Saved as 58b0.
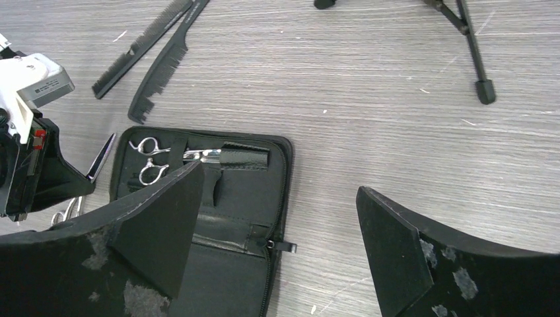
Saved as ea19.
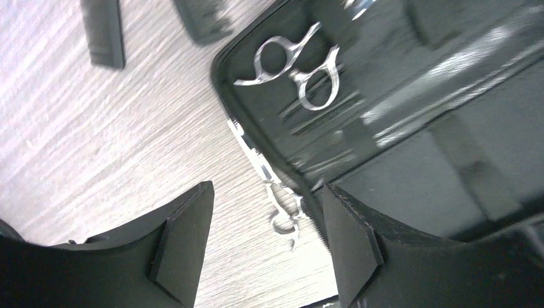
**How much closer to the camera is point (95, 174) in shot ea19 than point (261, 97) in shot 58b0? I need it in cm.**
6.8

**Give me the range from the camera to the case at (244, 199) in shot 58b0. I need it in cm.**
30.3

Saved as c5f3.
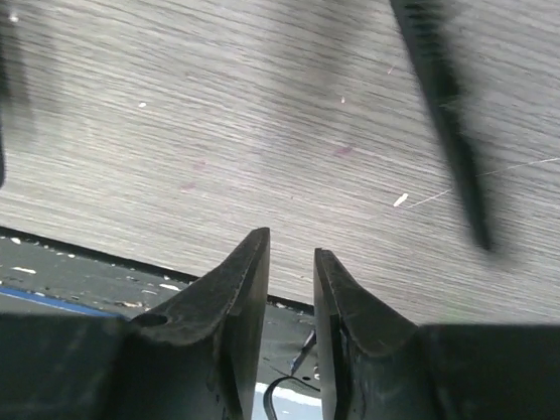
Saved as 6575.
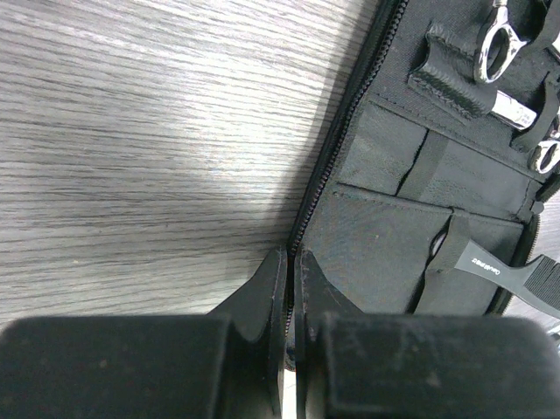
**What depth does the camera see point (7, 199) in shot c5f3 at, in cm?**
22.3

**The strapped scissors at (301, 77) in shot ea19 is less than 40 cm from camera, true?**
Yep

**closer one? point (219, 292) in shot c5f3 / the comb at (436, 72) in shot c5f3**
point (219, 292) in shot c5f3

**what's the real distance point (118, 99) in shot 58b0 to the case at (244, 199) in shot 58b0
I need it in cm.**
22.7

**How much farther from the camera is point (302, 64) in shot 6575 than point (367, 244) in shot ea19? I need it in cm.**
4.3

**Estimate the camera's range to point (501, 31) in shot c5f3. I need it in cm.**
12.9

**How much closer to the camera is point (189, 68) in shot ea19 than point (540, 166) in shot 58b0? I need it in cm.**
3.6

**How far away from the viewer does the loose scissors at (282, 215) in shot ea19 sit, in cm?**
24.4

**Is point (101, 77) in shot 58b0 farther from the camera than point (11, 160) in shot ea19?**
Yep

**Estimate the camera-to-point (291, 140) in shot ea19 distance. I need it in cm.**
20.5

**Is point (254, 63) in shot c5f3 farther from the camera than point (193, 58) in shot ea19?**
Nope

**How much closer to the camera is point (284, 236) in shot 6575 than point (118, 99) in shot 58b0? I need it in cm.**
22.5

